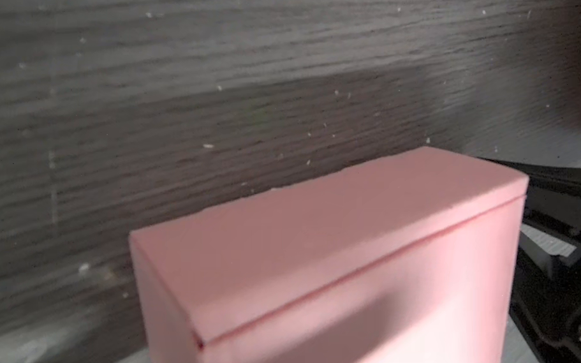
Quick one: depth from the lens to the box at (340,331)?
9.3 centimetres
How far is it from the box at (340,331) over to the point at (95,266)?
5.7 centimetres
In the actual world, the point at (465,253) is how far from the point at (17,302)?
10.4 centimetres
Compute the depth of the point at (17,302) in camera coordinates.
9.6 centimetres
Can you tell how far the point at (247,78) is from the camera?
10.9 centimetres
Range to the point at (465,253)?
11.1 centimetres
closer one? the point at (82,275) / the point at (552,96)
The point at (82,275)
